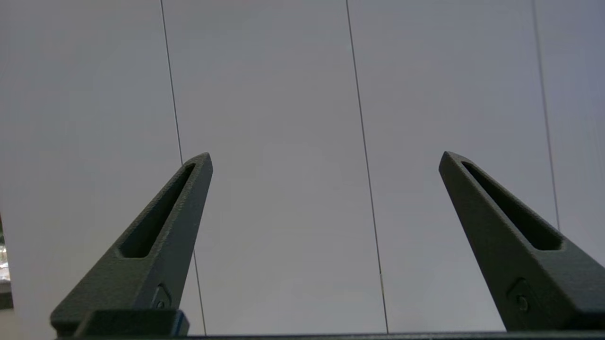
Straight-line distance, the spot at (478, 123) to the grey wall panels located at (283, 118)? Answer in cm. About 38.4 centimeters, straight-line.
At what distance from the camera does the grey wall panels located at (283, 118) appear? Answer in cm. Roughly 58.2 centimeters.
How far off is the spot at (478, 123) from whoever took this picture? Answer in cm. The depth is 60.1 centimeters.
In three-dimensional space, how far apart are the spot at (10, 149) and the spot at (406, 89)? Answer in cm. Straight line: 75.2 centimeters.
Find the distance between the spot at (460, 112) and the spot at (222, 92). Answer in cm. It's about 46.3 centimeters.
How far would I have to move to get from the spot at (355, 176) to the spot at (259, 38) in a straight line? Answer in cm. It's about 31.6 centimeters.
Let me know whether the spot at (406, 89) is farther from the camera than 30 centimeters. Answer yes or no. yes
